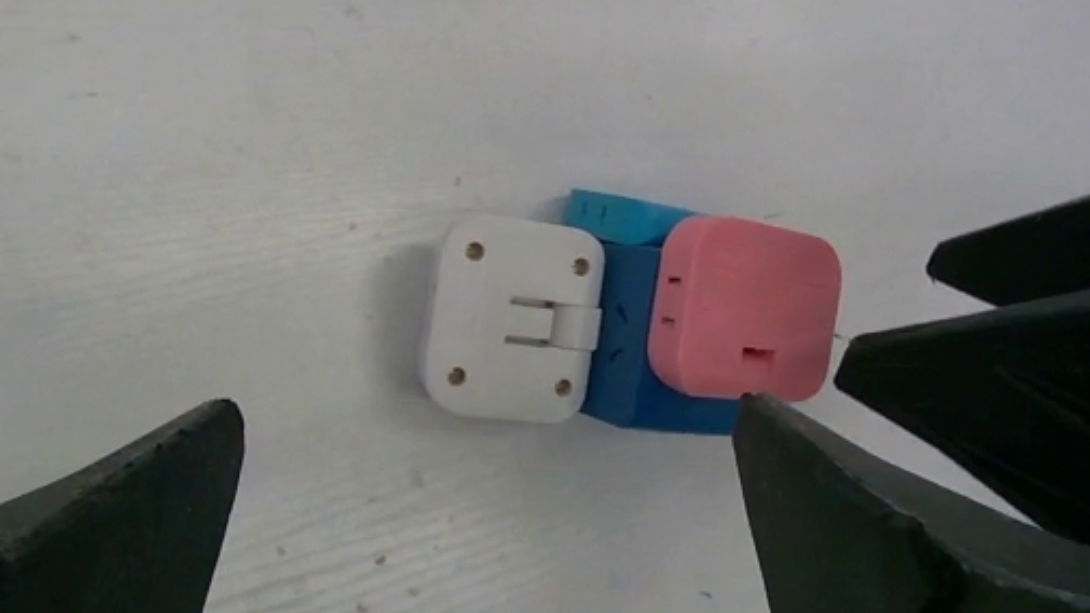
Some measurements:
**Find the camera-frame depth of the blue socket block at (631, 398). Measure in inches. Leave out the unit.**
10.4

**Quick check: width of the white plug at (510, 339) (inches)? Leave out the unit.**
2.2

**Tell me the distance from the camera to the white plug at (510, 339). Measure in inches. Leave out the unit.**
10.8

